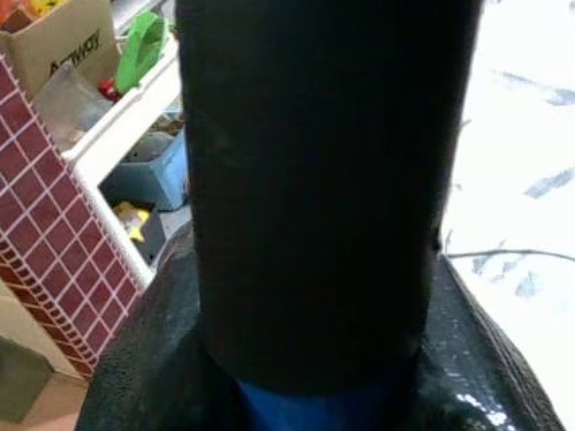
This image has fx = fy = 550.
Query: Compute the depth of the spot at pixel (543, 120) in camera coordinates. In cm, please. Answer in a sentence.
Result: In this image, the depth of the spot at pixel (543, 120) is roughly 119.4 cm.
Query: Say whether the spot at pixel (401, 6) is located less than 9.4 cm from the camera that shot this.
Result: Yes
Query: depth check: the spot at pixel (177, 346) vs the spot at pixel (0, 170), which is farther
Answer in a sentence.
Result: Between the spot at pixel (177, 346) and the spot at pixel (0, 170), the greater distance from the camera belongs to the spot at pixel (0, 170).
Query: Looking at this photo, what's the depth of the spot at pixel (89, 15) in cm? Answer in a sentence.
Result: The distance from the camera to the spot at pixel (89, 15) is 106.5 cm.
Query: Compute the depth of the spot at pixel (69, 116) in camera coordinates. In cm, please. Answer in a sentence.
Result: The distance from the camera to the spot at pixel (69, 116) is 101.8 cm.
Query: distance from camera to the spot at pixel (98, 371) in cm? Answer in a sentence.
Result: The spot at pixel (98, 371) has a depth from the camera of 6.1 cm.
